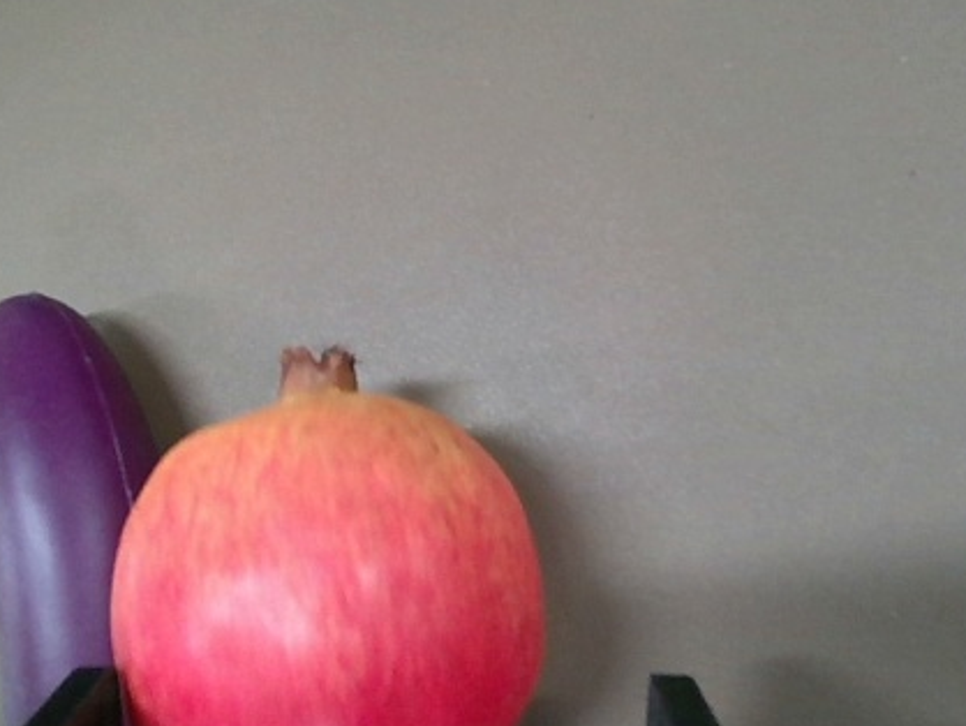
<question>Which side of the image centre has room free of the pomegranate, left or right?</question>
<answer>right</answer>
<question>A guess about which side of the pomegranate the purple eggplant is on turned out correct. Which side was guessed, right or left?</question>
<answer>left</answer>
<question>Going from the top of the image toward the bottom, which do you get to later: the purple eggplant or the pomegranate?</question>
<answer>the pomegranate</answer>
